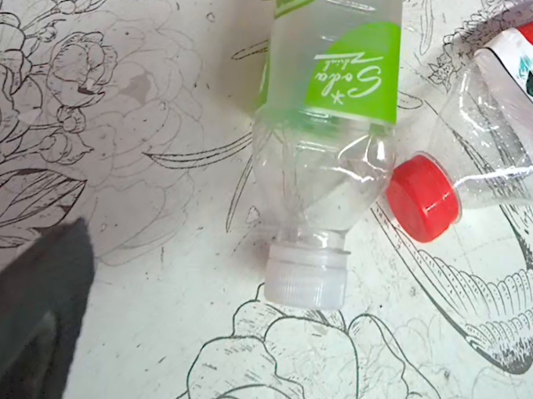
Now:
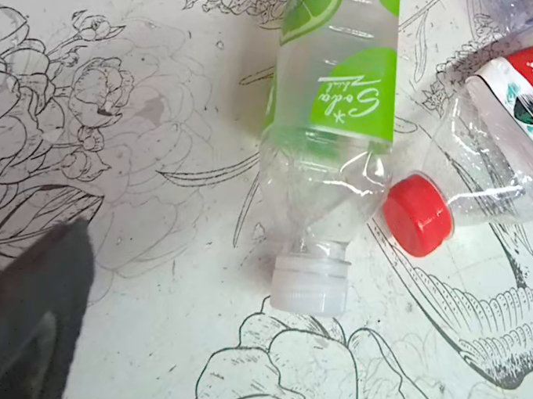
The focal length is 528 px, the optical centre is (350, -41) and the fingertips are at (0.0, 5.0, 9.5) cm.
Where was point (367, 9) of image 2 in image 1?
out of view
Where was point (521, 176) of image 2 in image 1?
out of view
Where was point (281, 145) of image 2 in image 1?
[275, 127]
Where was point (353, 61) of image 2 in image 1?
[352, 36]
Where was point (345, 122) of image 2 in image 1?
[344, 103]
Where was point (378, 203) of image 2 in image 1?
[380, 187]
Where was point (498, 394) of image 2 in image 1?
[506, 379]
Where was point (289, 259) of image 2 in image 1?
[284, 249]
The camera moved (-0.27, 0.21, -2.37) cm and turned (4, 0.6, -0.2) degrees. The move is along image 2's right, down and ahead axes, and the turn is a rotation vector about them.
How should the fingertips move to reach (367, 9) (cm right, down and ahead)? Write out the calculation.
In image 1: out of view, so can't triangulate
Depth by eye ≈ 26.2 cm
Right of the camera ≈ 0.8 cm
Down from the camera ≈ 2.3 cm
From the fingertips = (right, down, depth) - fingertips = (0.8, 2.3, 26.2) - (0.0, 5.0, 9.5) = (0.8, -2.7, 16.7) cm
Between the fingers? no
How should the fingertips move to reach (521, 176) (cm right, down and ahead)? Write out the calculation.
In image 1: out of view, so can't triangulate
Depth by eye ≈ 28.8 cm
Right of the camera ≈ 9.4 cm
Down from the camera ≈ 11.1 cm
From the fingertips = (right, down, depth) - fingertips = (9.4, 11.1, 28.8) - (0.0, 5.0, 9.5) = (9.4, 6.1, 19.3) cm
Between the fingers? no
